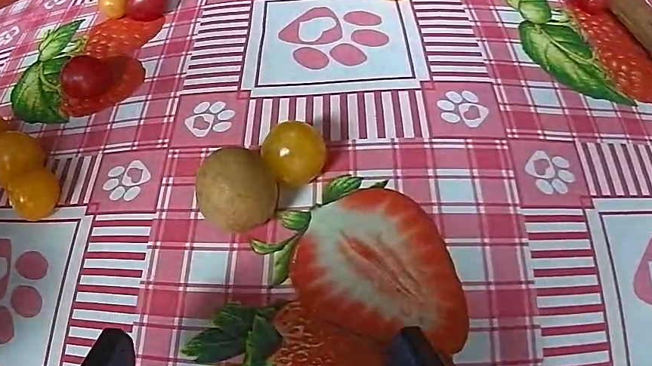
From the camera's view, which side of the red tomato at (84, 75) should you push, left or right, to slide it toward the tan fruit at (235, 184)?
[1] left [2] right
1
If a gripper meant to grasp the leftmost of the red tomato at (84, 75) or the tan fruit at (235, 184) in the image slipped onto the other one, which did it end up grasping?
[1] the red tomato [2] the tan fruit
2
